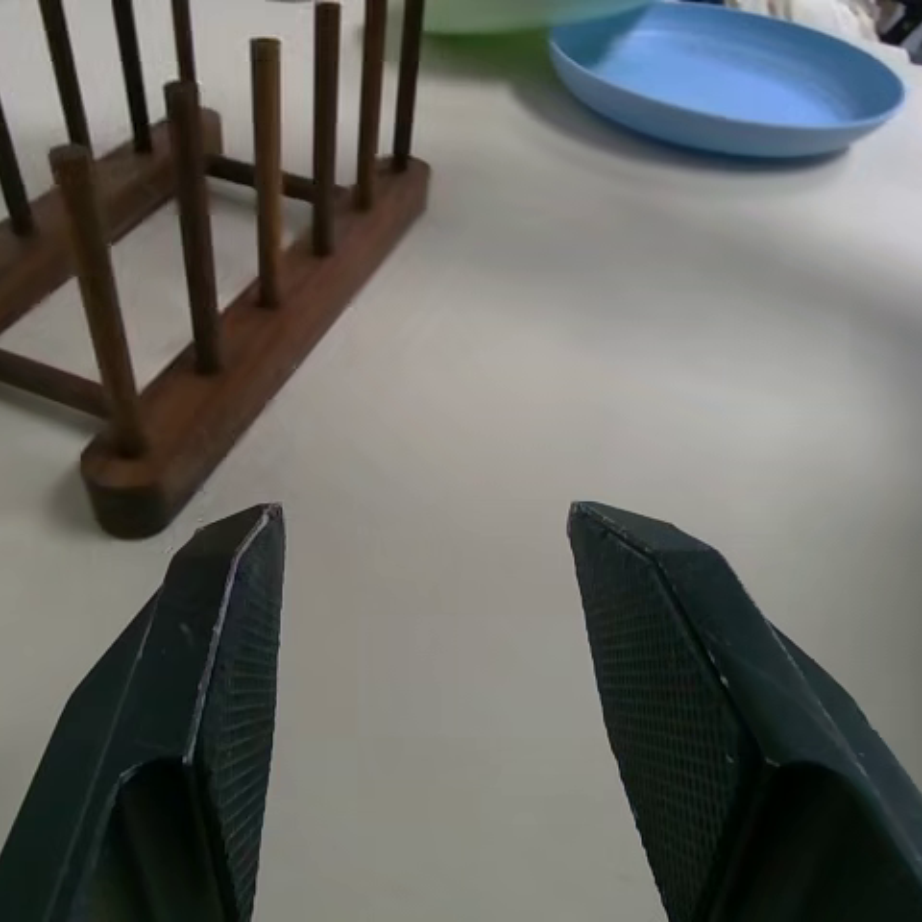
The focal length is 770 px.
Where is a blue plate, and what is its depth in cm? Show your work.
Pixel: (696, 75)
Edges: (552, 46), (891, 114)
Apparent size = √((891 - 552)² + (114 - 46)²) = 346 px
True size ≈ 18.0 cm
Distance from the camera = focal length · true size / apparent size = 770 · 18.0 / 346 = 40.1 cm
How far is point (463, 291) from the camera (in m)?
0.28
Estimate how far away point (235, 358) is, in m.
0.22
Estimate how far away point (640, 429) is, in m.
0.23
